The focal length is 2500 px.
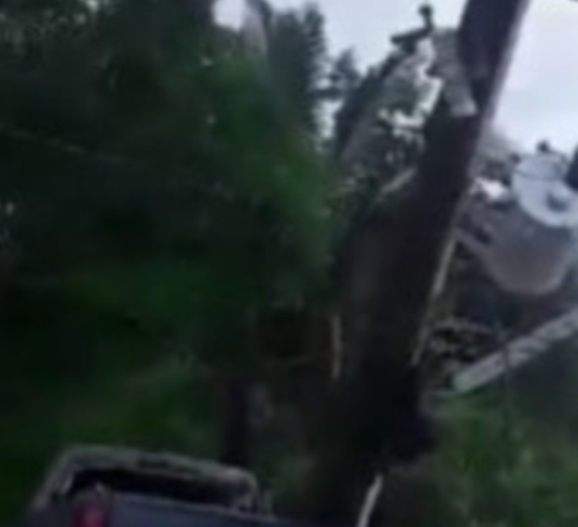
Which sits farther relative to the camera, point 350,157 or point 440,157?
point 350,157

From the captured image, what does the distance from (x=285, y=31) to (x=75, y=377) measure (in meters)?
4.09

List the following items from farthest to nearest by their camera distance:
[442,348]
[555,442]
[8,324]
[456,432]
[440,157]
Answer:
1. [555,442]
2. [456,432]
3. [442,348]
4. [8,324]
5. [440,157]

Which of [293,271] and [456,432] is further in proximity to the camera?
[456,432]

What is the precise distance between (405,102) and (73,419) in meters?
5.62

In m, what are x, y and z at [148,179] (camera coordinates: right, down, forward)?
(-0.87, -0.52, 15.48)

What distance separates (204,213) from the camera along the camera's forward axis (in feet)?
52.3

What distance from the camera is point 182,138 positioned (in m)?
15.7

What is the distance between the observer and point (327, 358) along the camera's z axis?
17.7m

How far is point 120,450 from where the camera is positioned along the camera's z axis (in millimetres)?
13916

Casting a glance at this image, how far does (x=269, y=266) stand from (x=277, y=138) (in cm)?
84

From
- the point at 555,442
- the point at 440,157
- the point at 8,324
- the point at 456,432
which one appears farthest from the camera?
the point at 555,442

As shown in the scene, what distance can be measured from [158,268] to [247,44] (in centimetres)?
160

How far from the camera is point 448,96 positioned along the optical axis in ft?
40.5

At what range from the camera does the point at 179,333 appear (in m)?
16.6

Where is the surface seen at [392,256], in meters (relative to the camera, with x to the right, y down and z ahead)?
(0.53, -0.03, 12.75)

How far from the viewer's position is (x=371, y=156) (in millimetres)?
20183

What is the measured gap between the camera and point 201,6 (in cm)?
1394

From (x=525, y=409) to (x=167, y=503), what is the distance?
15.8 m

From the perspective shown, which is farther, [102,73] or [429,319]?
[102,73]

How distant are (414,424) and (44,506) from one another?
75.1 inches

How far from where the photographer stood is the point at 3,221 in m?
14.9

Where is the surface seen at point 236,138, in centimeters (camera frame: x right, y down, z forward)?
(-34, -81, 1620)
